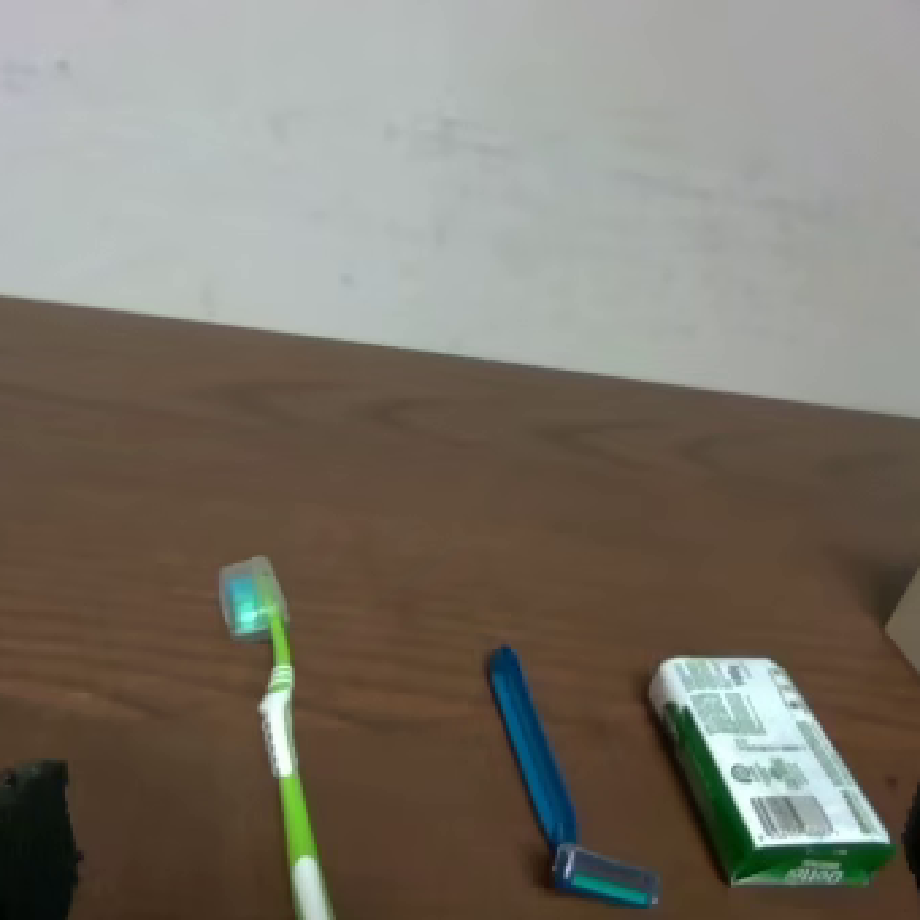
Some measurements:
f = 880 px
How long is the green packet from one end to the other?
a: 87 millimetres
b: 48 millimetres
a
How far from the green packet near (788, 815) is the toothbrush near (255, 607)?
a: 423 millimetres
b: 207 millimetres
b
